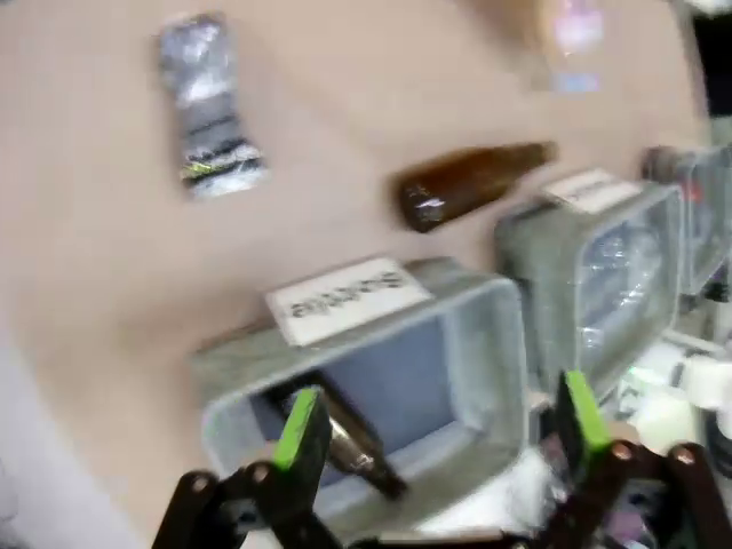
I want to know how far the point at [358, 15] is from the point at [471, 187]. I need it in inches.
roughly 7.5in
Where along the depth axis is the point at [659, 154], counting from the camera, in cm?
roughly 51.7cm
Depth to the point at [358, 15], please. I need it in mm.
roughly 325mm
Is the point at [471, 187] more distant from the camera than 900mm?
no
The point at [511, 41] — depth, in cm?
roughly 40.5cm
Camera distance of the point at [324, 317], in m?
roughly 0.306m
